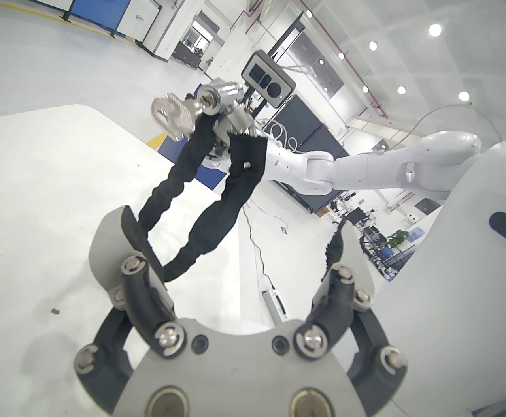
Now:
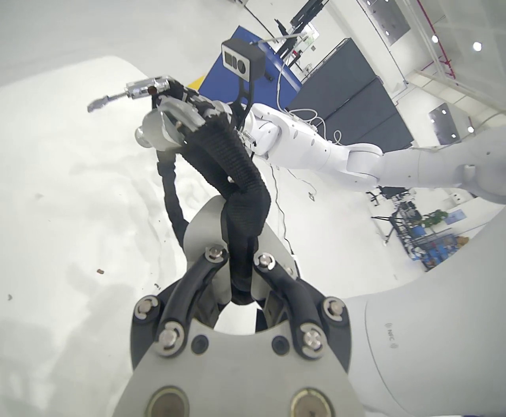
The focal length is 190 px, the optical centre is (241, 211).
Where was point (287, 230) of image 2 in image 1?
[265, 265]
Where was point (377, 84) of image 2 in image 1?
[323, 129]
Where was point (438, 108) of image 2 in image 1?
[378, 144]
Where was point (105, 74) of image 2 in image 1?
[73, 119]
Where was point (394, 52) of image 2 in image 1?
[334, 103]
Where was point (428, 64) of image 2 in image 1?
[363, 110]
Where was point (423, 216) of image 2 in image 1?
[387, 238]
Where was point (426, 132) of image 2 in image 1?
hidden
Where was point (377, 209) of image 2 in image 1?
hidden
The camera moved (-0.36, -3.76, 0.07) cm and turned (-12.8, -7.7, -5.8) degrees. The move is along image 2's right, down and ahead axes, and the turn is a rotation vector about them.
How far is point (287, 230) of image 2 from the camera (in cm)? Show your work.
Same point in image 1: (265, 265)
Lens distortion: small
Without the rotation = (265, 265) rotated by (12.8, 7.7, 5.8) degrees = (287, 225)
Parallax in y = 225 - 230 = -5 px, too small to triangulate
Estimated depth ~ 192.7 cm
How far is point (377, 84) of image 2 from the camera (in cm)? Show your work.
Same point in image 1: (323, 129)
Lens distortion: too large to triangulate
Estimated depth ~ 300.5 cm
